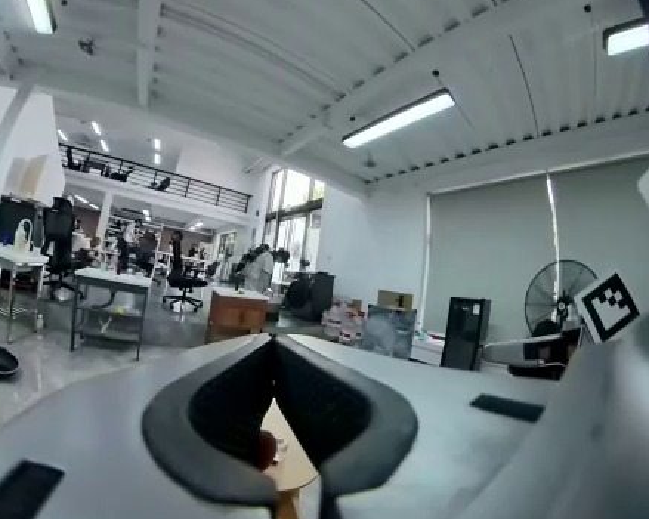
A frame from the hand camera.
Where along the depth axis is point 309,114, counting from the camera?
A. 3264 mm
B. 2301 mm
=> B.
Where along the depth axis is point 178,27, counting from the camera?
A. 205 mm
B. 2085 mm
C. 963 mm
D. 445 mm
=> C.
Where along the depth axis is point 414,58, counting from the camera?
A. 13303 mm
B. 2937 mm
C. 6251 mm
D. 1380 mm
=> D.
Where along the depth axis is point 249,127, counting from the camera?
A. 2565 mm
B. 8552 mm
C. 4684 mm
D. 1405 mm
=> A.
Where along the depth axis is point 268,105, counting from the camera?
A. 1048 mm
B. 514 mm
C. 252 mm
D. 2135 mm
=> D.
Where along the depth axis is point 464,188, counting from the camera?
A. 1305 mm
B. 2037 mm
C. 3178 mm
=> C.
